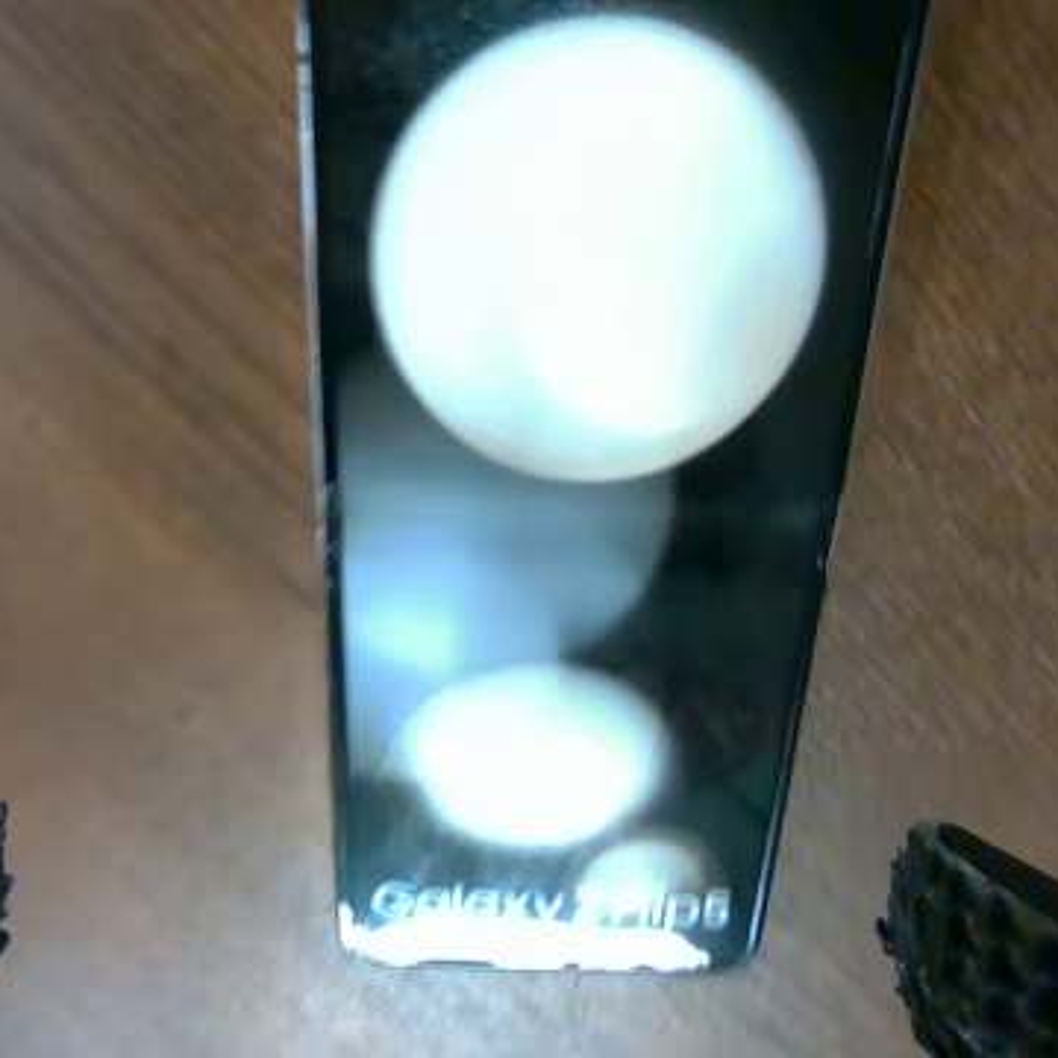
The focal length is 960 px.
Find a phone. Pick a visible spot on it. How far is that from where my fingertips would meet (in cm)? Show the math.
Where the fingertips would meet: pixel (456, 867), depth ≈ 9.5 cm
Phone: pixel (598, 171), depth ≈ 11.7 cm
Ahead = object depth − fingertip depth = 11.7 − 9.5 = 2.2 cm
Right of the fingertips ≈ 1.7 cm
Down from the fingertips ≈ -7.8 cm
Total distance = √(ahead² + right² + down²) = √(2.2² + 1.7² + (-7.8)²) = 8.3 cm
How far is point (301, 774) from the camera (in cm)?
16.0
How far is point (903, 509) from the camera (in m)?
0.141
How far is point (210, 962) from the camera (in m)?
0.175
